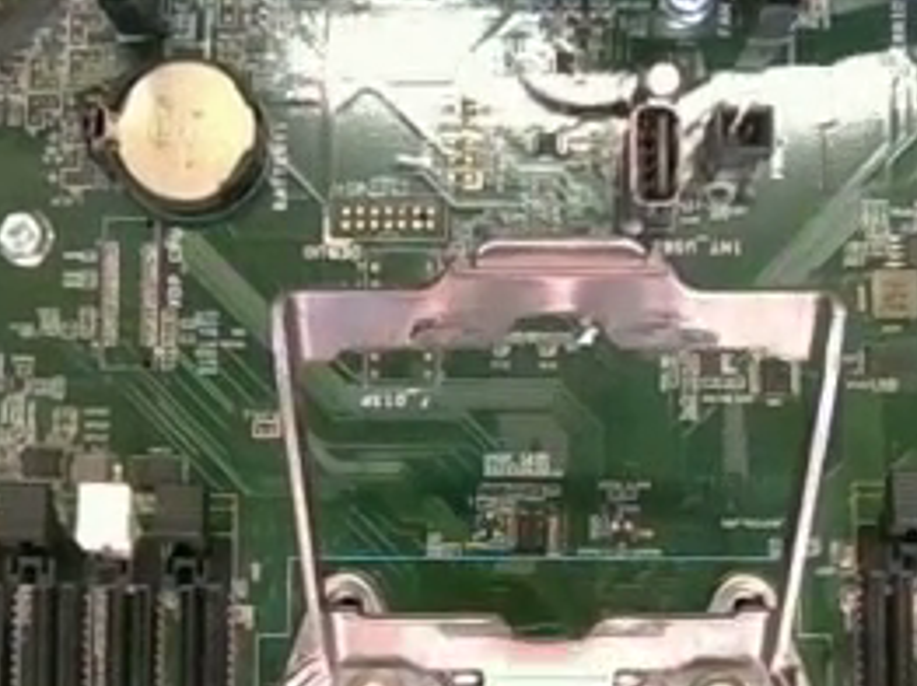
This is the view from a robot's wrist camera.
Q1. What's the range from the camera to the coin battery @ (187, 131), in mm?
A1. ~193 millimeters.

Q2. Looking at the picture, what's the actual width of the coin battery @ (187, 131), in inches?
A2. ~0.9 inches.

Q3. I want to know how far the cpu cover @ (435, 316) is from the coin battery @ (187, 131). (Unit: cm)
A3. ~4.4 centimeters.

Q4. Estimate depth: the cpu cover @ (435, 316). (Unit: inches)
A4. ~7.4 inches.

